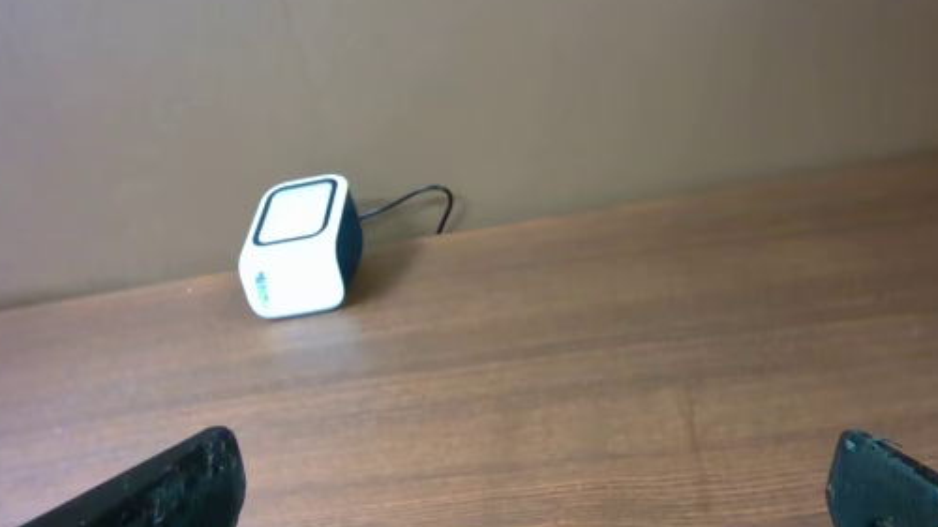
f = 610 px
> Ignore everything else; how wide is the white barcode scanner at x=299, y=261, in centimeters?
Roughly 10.5 centimeters
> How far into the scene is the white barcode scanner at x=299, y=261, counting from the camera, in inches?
Roughly 20.5 inches
